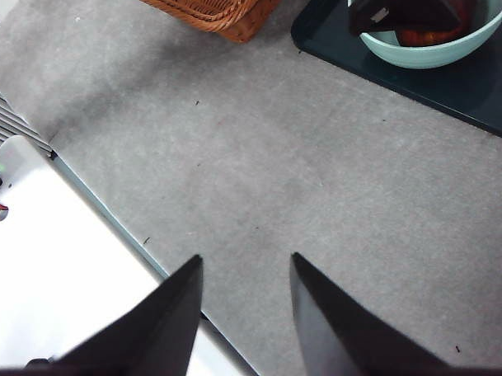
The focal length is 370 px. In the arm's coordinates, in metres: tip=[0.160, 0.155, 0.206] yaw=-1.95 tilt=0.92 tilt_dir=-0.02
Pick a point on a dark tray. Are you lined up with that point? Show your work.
Dark tray: at (464, 89)
Where the gripper would land, going straight down: (348, 322)
Offset right in the picture ≈ 0.114 m
Offset up in the picture ≈ 0.170 m
Picture right, in the arm's axes = (cos(yaw), sin(yaw)) = (cos(-1.95), sin(-1.95)) = (-0.370, -0.929)
Picture up, in the arm's axes = (-sin(yaw), cos(yaw)) = (0.929, -0.370)
Move = offset right × picture right + offset up × picture up = 0.114 × (-0.370, -0.929) + 0.170 × (0.929, -0.370) = (0.116, -0.169) m
Goal = tip + move = (0.160, 0.155) + (0.116, -0.169) = (0.276, -0.014) m
Distance to move = √(0.116² + (-0.169)²) = 0.205 m
Lined up (within 0.02 m)? 0.205 ≥ 0.02, so no
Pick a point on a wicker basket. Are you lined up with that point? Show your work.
Wicker basket: at (230, 8)
Where the gripper would land, going straight down: (348, 322)
Offset right in the picture ≈ -0.063 m
Offset up in the picture ≈ 0.272 m
Picture right, in the arm's axes = (cos(yaw), sin(yaw)) = (cos(-1.95), sin(-1.95)) = (-0.370, -0.929)
Picture up, in the arm's axes = (-sin(yaw), cos(yaw)) = (0.929, -0.370)
Move = offset right × picture right + offset up × picture up = -0.063 × (-0.370, -0.929) + 0.272 × (0.929, -0.370) = (0.276, -0.042) m
Goal = tip + move = (0.160, 0.155) + (0.276, -0.042) = (0.436, 0.113) m
Distance to move = √(0.276² + (-0.042)²) = 0.279 m
Lined up (within 0.02 m)? 0.279 ≥ 0.02, so no
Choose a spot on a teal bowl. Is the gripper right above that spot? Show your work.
Teal bowl: at (383, 44)
Where the gripper would land, going straight down: (348, 322)
Offset right in the picture ≈ 0.061 m
Offset up in the picture ≈ 0.185 m
Picture right, in the arm's axes = (cos(yaw), sin(yaw)) = (cos(-1.95), sin(-1.95)) = (-0.370, -0.929)
Picture up, in the arm's axes = (-sin(yaw), cos(yaw)) = (0.929, -0.370)
Move = offset right × picture right + offset up × picture up = 0.061 × (-0.370, -0.929) + 0.185 × (0.929, -0.370) = (0.149, -0.125) m
Goal = tip + move = (0.160, 0.155) + (0.149, -0.125) = (0.309, 0.030) m
Distance to move = √(0.149² + (-0.125)²) = 0.194 m
Lined up (within 0.02 m)? 0.194 ≥ 0.02, so no
